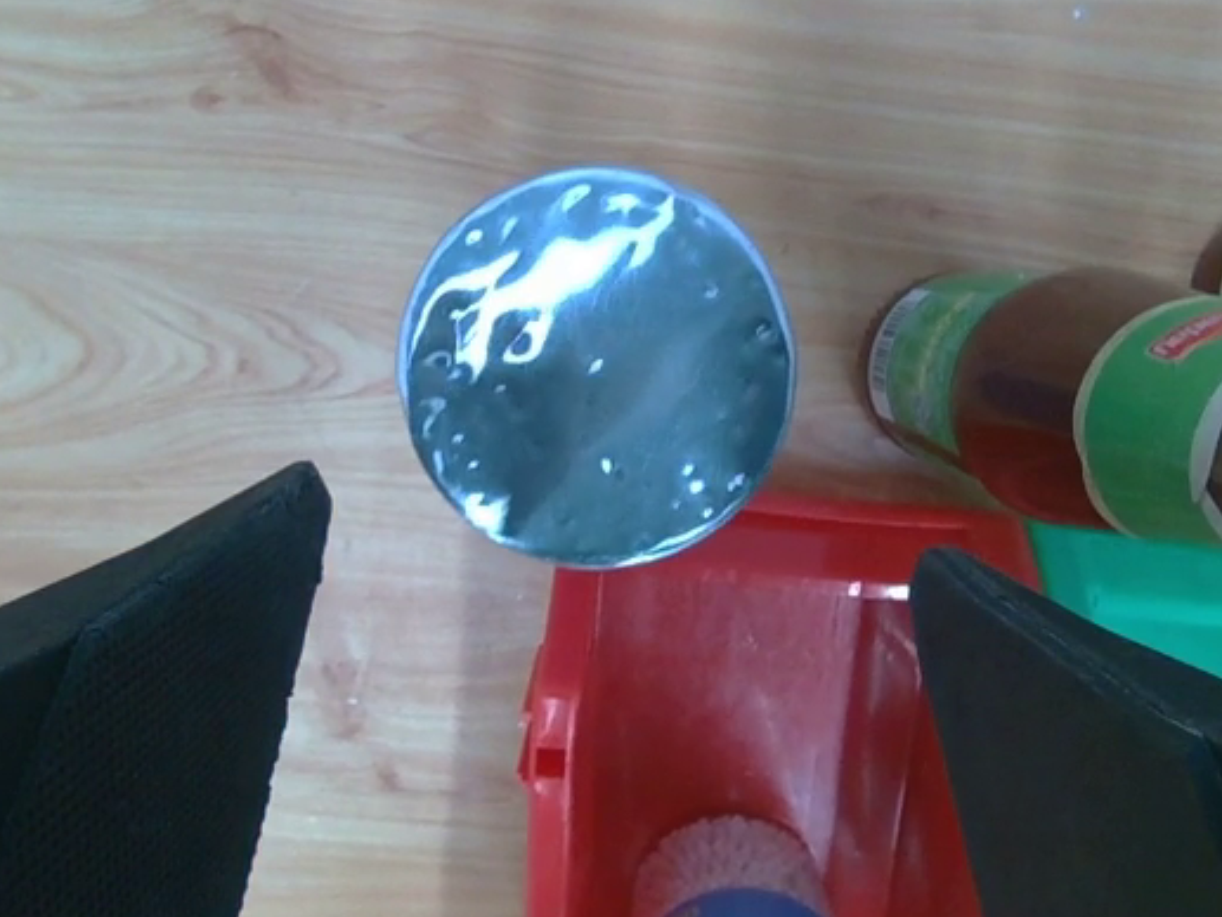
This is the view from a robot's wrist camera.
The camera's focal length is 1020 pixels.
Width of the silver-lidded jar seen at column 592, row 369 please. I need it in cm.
approx. 5.5 centimeters
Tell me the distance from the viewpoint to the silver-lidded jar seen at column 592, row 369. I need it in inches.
approx. 5.6 inches
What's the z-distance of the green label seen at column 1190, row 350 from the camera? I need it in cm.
approx. 14.9 centimeters
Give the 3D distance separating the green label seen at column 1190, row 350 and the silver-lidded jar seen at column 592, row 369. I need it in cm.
approx. 8.8 centimeters
